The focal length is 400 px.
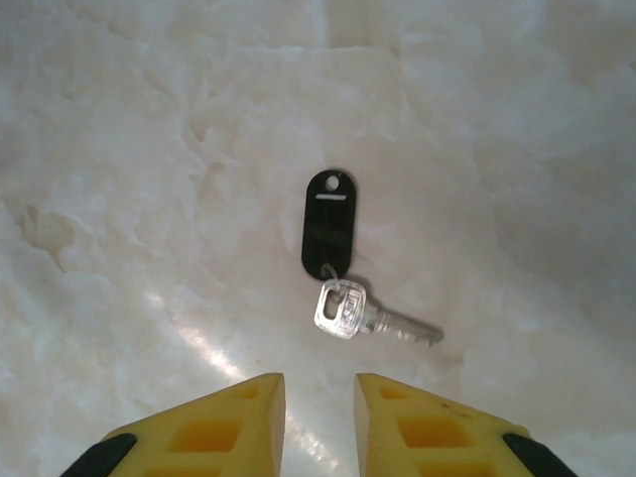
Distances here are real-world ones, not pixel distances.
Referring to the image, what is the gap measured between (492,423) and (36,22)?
289mm

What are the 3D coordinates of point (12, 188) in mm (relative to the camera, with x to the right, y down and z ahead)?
(-179, -29, 229)

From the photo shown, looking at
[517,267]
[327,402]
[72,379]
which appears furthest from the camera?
[72,379]

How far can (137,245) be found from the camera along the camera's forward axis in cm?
20.4

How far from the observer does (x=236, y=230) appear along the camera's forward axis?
188 millimetres

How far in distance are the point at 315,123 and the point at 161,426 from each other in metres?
0.140

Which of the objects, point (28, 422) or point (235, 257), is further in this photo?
point (28, 422)

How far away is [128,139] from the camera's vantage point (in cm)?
20.6

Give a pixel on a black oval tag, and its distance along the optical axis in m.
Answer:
(329,234), 0.172 m

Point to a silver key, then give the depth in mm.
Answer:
(376, 317), 168 mm

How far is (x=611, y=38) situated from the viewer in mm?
144

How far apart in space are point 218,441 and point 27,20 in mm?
267

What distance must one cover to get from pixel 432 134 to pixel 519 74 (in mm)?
39

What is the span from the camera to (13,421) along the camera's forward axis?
22.9 cm

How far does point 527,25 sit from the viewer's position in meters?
0.152

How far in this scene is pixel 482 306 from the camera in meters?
0.157

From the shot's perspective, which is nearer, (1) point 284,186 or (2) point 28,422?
(1) point 284,186

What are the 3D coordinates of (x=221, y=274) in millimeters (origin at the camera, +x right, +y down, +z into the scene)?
(-46, 17, 190)

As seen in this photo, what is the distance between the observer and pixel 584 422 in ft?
0.481
